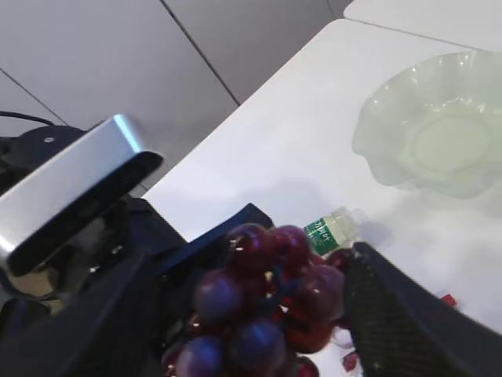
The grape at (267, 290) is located 3 cm from the end effector's fingertips.
